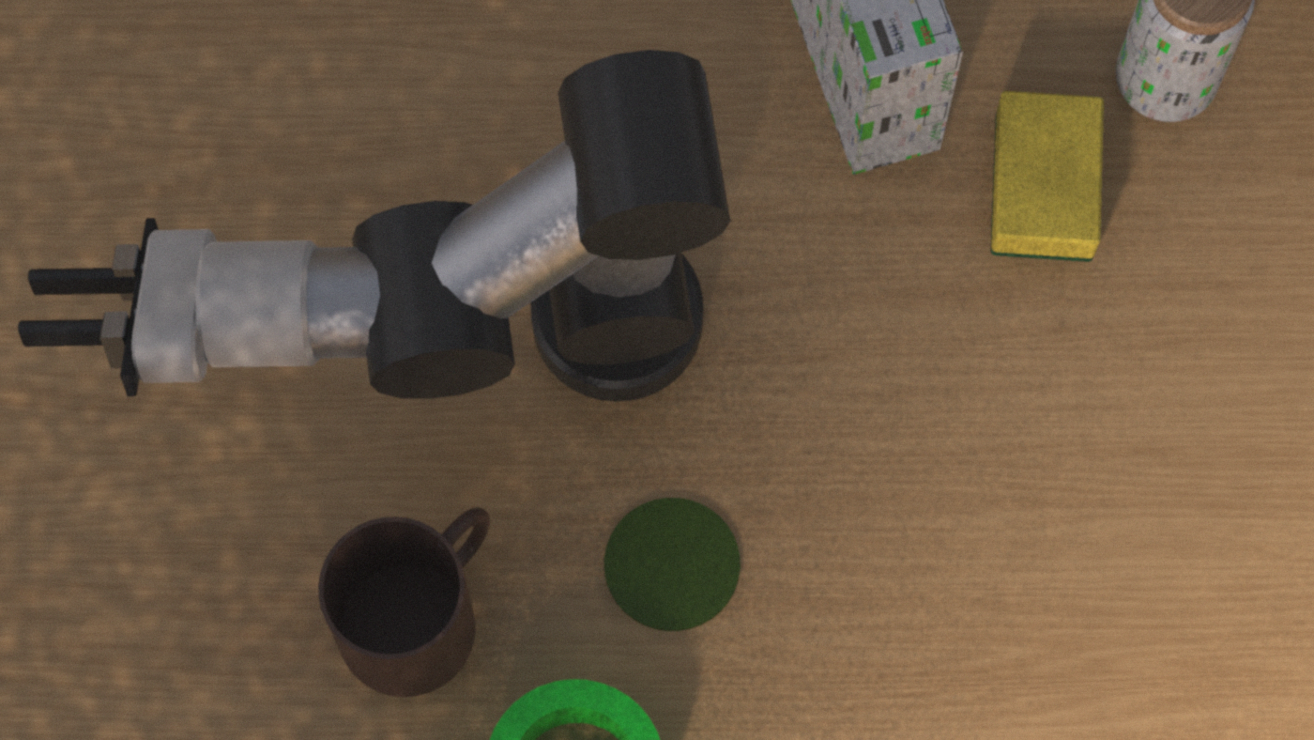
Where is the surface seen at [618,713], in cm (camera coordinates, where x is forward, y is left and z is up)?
(180.1, 2.4, -21.2)

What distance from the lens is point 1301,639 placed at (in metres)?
1.86

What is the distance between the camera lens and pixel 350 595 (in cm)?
186.9

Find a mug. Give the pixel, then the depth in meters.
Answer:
(402, 601), 1.869 meters

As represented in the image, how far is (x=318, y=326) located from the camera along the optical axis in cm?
171.1

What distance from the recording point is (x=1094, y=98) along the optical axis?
76.60 inches

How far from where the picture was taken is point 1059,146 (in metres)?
1.94

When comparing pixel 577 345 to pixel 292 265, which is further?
pixel 577 345

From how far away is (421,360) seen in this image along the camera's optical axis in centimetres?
169.3

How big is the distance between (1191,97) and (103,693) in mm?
810

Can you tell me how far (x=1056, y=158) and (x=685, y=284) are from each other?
27.8cm

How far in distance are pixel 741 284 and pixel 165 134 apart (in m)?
0.40

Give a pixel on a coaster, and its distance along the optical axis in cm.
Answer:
(672,563), 187.7 cm

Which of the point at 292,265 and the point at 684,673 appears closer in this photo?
the point at 292,265

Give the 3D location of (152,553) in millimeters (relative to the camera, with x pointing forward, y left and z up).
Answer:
(1884, 326, -119)

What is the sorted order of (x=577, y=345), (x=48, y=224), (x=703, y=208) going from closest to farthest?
(x=703, y=208) < (x=577, y=345) < (x=48, y=224)

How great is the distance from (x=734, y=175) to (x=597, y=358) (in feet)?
0.63

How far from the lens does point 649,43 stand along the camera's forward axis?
199.8 centimetres

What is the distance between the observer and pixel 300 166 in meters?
1.97
